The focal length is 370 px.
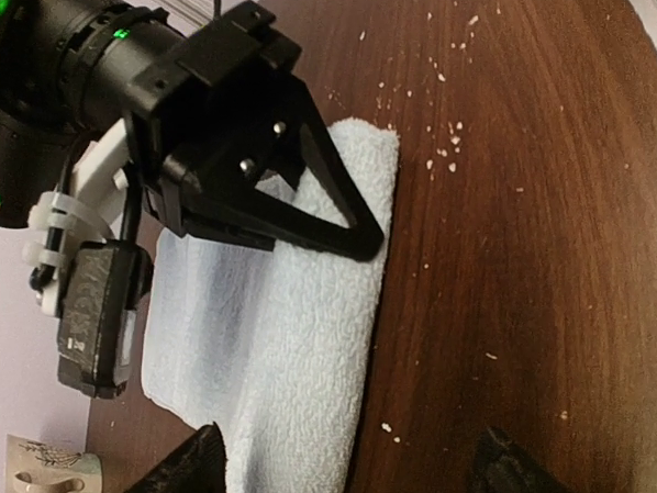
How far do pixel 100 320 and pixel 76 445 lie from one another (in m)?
0.59

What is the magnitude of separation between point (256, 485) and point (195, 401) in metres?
0.13

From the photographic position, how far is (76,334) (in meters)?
0.10

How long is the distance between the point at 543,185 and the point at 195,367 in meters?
0.24

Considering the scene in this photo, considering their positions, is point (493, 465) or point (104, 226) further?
point (104, 226)

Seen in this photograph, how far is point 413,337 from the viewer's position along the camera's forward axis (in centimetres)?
14.2

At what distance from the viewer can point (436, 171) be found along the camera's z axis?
0.16 meters

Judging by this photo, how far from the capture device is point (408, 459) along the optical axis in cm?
12.3

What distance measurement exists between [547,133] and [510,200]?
0.111 feet

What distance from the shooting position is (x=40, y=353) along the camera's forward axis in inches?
17.96

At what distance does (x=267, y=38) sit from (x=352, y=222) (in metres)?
0.08

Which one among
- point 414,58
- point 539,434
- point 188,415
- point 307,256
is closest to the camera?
point 539,434

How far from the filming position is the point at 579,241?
4.20 inches

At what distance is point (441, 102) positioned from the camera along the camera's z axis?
175 millimetres

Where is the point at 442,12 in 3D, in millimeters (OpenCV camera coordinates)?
(72, -154, 201)

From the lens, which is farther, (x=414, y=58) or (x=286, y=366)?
(x=414, y=58)

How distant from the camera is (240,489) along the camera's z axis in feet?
0.39

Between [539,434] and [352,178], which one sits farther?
[352,178]

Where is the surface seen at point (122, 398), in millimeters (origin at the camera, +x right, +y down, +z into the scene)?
(-248, 178, 369)

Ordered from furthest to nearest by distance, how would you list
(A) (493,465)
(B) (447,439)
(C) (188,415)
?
(C) (188,415) > (B) (447,439) > (A) (493,465)

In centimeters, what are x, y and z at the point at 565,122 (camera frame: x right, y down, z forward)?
(9.5, -5.1, 12.3)

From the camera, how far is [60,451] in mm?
357

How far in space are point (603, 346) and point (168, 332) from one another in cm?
29.3
